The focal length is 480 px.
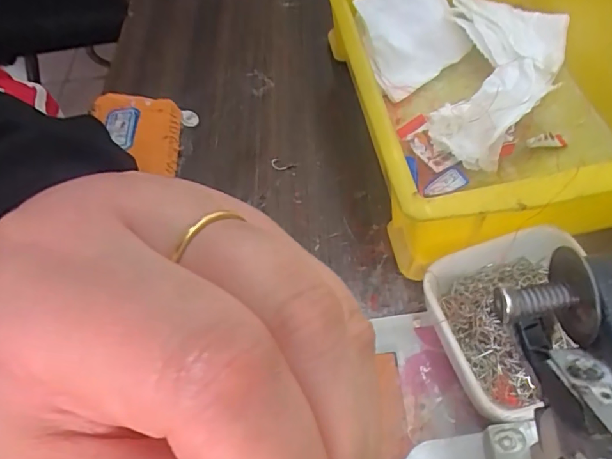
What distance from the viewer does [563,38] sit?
0.323 meters

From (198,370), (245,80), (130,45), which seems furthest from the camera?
(130,45)

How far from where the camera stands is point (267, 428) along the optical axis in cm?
6.8

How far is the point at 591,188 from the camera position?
0.639 ft

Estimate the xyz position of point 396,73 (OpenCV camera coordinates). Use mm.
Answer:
(66, -113, 337)

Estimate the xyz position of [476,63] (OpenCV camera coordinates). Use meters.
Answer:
(0.124, -0.120, 0.332)

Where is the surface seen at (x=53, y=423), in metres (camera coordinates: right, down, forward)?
(-0.049, 0.038, 0.100)

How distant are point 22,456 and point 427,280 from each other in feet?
0.570

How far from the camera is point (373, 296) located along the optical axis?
0.262 meters

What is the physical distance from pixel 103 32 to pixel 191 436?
0.927 meters

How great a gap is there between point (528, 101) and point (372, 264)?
0.144m

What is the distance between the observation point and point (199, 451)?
0.221 feet

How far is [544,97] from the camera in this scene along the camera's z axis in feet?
0.935

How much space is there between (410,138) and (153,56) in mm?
230

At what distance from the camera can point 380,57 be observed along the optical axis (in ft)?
1.078

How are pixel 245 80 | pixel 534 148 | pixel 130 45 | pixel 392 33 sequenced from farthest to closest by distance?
1. pixel 130 45
2. pixel 245 80
3. pixel 392 33
4. pixel 534 148

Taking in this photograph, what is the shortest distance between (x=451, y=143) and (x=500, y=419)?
168 millimetres

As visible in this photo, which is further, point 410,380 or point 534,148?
point 534,148

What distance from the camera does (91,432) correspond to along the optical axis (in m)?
0.102

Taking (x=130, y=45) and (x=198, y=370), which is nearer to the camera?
(x=198, y=370)

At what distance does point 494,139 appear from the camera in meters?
0.277

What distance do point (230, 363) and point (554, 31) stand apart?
35.8 cm

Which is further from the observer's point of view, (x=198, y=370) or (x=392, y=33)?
(x=392, y=33)
